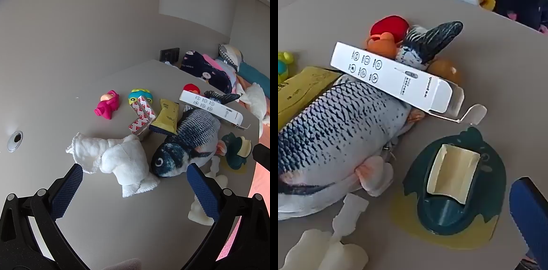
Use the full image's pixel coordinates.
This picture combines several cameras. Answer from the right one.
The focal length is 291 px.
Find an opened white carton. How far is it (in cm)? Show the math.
Pixel: (399, 82)
Endpoints: (402, 100), (415, 68)
Span in pixels = √((415 − 402)² + (100 − 68)²) = 35 px
True span ≈ 2.6 cm
Distance from the camera = focal length × true span / span in pixels = 291 × 2.6 / 35 = 21.6 cm
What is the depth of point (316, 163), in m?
0.199
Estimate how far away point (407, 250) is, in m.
0.189
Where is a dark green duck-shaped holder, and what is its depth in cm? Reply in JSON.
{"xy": [445, 216], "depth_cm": 18.9}
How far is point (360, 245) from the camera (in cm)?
19.6
